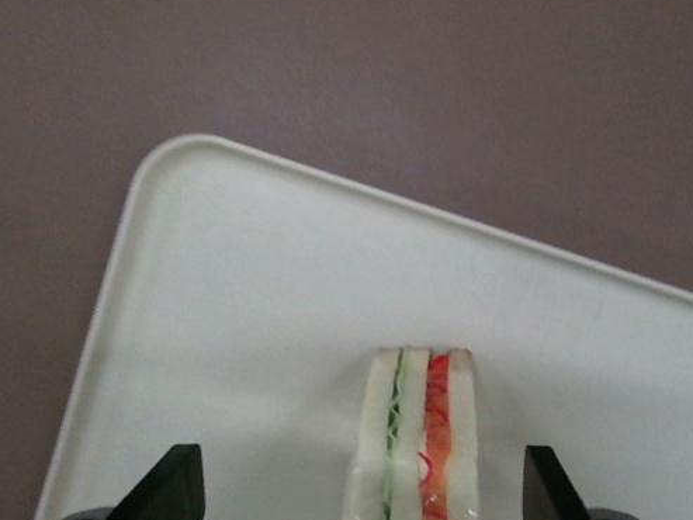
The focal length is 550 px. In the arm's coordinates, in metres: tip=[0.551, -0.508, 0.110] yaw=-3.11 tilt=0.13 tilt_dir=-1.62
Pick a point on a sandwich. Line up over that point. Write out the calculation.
Sandwich: pixel (415, 489)
Going straight down, the gripper lands at: (377, 395)
Error right in the image ≈ 0.014 m
Error up in the image ≈ -0.024 m
Image right, in the arm's axes = (cos(yaw), sin(yaw)) = (cos(-3.11), sin(-3.11)) = (-1.000, -0.032)
Image up, in the arm's axes = (-sin(yaw), cos(yaw)) = (0.032, -1.000)
Move = error right × image right + error up × image up = 0.014 × (-1.000, -0.032) + (-0.024) × (0.032, -1.000) = (-0.015, 0.024) m
Goal = tip + move = (0.551, -0.508) + (-0.015, 0.024) = (0.536, -0.484) m
Length of the move = √((-0.015)² + 0.024²) = 0.028 m
Already lined up (within 0.02 m)? 0.028 ≥ 0.02, so no
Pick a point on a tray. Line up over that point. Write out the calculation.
Tray: pixel (222, 300)
Going straight down, the gripper lands at: (377, 395)
Error right in the image ≈ -0.077 m
Error up in the image ≈ 0.039 m
Image right, in the arm's axes = (cos(yaw), sin(yaw)) = (cos(-3.11), sin(-3.11)) = (-1.000, -0.032)
Image up, in the arm's axes = (-sin(yaw), cos(yaw)) = (0.032, -1.000)
Move = error right × image right + error up × image up = -0.077 × (-1.000, -0.032) + 0.039 × (0.032, -1.000) = (0.078, -0.037) m
Goal = tip + move = (0.551, -0.508) + (0.078, -0.037) = (0.629, -0.545) m
Length of the move = √(0.078² + (-0.037)²) = 0.086 m
Already lined up (within 0.02 m)? 0.086 ≥ 0.02, so no
